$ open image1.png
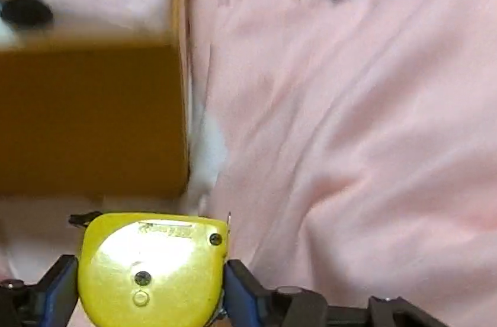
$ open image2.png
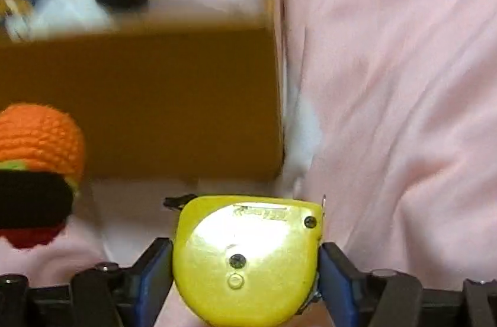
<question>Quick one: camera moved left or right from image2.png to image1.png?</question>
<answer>Right.</answer>
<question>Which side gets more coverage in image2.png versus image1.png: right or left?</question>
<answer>Left.</answer>
